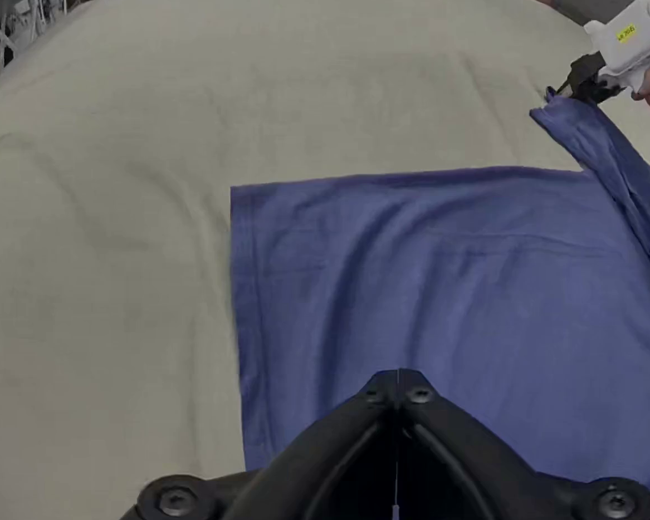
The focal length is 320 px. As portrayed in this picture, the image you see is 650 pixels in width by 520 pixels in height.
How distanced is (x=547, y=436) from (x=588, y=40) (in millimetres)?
1156

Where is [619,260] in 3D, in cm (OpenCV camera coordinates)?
(26.7, 0.7, 20.4)

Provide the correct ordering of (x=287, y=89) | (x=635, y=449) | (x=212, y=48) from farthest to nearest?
(x=212, y=48)
(x=287, y=89)
(x=635, y=449)

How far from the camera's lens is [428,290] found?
8.05 inches

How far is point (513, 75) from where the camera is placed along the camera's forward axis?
36.9 cm

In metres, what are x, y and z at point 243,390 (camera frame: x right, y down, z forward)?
(-0.050, 0.076, 0.176)

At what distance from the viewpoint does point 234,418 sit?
0.169 m

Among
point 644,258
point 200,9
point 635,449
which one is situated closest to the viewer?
point 635,449

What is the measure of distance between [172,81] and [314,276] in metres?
0.331

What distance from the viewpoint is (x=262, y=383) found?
0.583ft

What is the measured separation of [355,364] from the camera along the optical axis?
18.2 cm

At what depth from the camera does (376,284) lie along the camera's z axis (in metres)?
0.207

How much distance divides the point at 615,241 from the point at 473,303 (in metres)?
0.180

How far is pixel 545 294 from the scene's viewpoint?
196mm

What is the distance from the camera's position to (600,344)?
0.171 meters

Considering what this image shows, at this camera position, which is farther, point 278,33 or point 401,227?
point 278,33

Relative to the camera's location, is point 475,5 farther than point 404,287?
Yes

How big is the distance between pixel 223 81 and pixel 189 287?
0.261 meters

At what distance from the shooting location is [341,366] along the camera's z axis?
182 millimetres

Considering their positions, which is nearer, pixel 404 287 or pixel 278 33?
pixel 404 287

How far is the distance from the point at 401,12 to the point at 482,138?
1.354 feet

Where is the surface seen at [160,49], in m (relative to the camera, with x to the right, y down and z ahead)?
(-0.283, -0.319, 0.397)

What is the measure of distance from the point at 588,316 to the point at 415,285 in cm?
14.3
